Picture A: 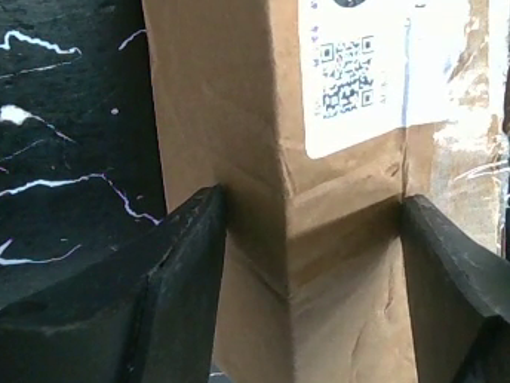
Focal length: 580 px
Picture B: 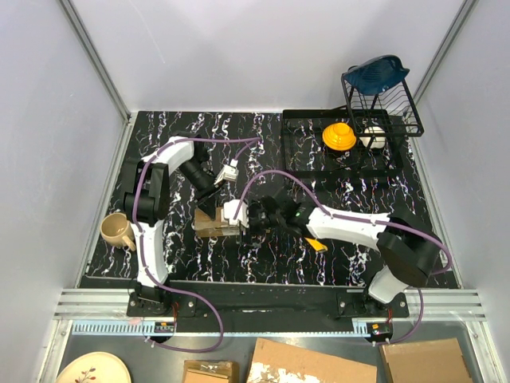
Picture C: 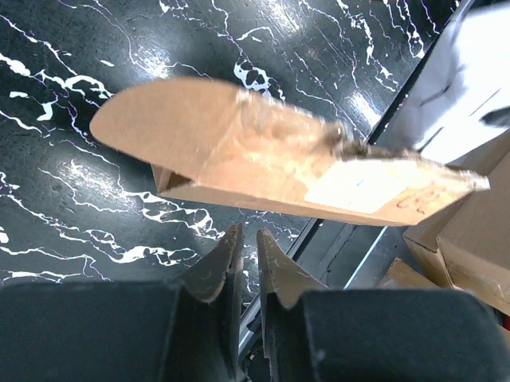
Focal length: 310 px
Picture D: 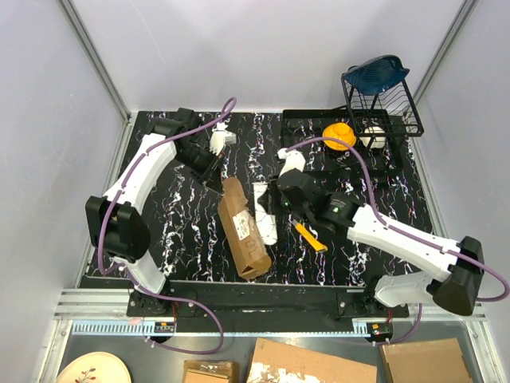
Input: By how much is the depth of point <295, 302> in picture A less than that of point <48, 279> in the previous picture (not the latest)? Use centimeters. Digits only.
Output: 15.7
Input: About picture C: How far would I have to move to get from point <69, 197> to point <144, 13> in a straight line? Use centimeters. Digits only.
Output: 17.1
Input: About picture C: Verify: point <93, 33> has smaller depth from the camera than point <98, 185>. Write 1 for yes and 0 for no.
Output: 1
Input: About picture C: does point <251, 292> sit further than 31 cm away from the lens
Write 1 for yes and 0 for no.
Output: 1
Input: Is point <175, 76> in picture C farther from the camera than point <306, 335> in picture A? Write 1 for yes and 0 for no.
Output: 1
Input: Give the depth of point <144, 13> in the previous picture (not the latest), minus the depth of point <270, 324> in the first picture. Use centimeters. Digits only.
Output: 11.6
